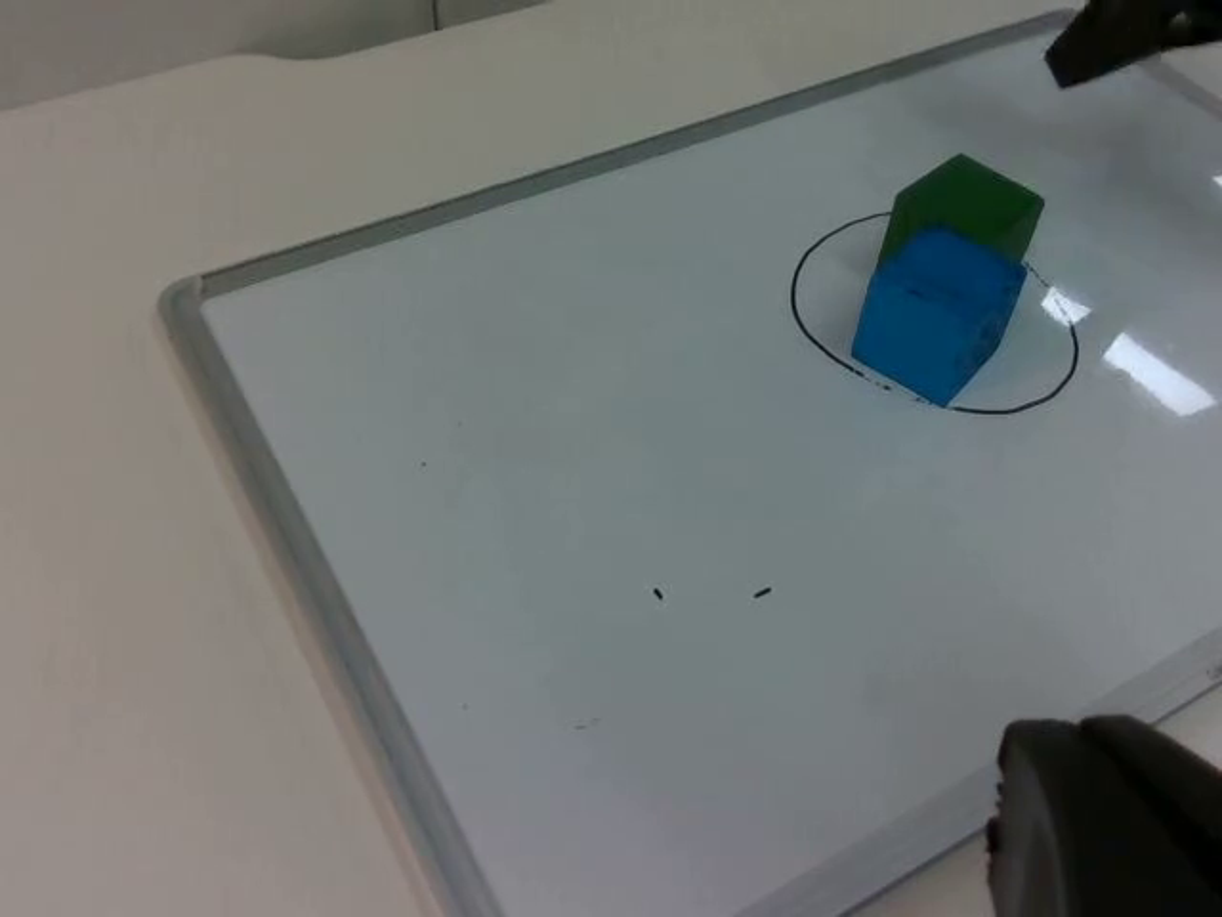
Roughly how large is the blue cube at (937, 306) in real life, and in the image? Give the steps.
True span ≈ 6.7 cm
Opposite edges: (899, 383), (970, 241)
Apparent span = √((970 - 899)² + (383 - 241)²) = 159 px
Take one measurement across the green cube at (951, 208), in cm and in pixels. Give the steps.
True span ≈ 6.7 cm
Opposite edges: (893, 209), (1042, 207)
Apparent span = √((1042 - 893)² + (209 - 207)²) = 149 px
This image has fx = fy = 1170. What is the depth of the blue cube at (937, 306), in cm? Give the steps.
Depth = focal length × true span / apparent span = 1170 × 6.7 / 159 = 49.3 cm
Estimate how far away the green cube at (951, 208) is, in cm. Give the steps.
Depth = focal length × true span / apparent span = 1170 × 6.7 / 149 = 52.6 cm
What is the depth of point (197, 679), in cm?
42.4
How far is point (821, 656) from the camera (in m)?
0.437
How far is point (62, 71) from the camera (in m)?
0.673
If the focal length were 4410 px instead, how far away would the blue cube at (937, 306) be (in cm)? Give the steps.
Depth = focal length × true span / apparent span = 4410 × 6.7 / 159 = 185.8 cm
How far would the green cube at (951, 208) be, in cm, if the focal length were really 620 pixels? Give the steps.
Depth = focal length × true span / apparent span = 620 × 6.7 / 149 = 27.9 cm
